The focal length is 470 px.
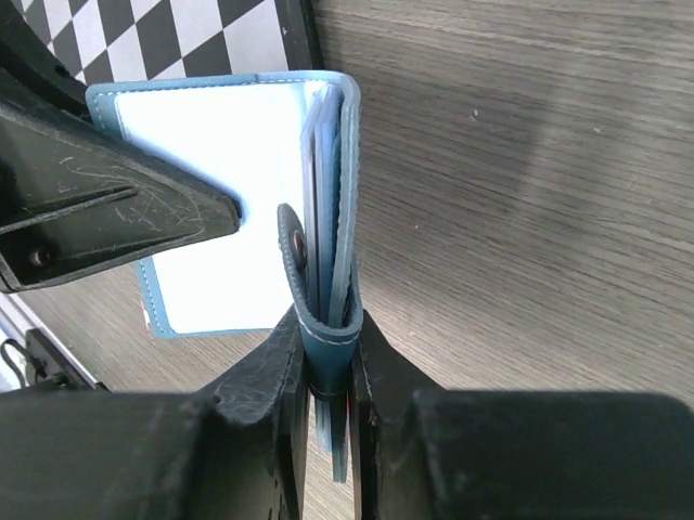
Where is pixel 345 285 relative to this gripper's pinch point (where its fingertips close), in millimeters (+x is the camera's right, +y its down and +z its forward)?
(5, -12, -48)

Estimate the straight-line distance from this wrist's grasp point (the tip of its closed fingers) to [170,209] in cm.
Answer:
6.8

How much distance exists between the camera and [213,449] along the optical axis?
4.1 centimetres

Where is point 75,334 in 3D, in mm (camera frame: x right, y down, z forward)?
(-257, 70, 437)

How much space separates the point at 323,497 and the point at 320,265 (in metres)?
0.22

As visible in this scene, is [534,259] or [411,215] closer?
[534,259]

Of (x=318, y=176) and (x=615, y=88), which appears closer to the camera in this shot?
(x=318, y=176)

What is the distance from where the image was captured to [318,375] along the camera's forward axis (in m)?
0.10

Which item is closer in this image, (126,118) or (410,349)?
(126,118)

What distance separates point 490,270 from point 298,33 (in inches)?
5.17

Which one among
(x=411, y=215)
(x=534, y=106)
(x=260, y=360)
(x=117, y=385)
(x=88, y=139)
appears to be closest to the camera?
(x=260, y=360)

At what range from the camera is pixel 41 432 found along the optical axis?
32 millimetres

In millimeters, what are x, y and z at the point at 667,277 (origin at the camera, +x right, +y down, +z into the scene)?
(107, 6, 156)

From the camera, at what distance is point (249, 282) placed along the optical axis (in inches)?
7.26

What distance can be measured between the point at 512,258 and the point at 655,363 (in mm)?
60

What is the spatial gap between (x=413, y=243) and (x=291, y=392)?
14.0 cm

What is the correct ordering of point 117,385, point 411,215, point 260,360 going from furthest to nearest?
1. point 117,385
2. point 411,215
3. point 260,360

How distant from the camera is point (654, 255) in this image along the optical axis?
158mm

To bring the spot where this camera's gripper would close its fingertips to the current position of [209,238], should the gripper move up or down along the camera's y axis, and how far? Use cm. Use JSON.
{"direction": "up", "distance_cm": 2.5}

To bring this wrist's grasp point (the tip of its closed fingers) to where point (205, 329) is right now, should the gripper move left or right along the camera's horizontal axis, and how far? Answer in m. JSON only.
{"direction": "left", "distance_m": 0.054}

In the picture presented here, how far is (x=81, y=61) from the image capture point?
0.32 m

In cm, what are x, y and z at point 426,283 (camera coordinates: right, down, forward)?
(3.5, 1.0, 21.0)

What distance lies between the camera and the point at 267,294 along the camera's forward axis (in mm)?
186

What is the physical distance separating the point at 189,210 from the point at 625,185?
0.15 m

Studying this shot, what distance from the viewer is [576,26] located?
0.16 m

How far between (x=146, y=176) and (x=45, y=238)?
0.05 metres

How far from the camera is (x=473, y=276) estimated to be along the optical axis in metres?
0.20
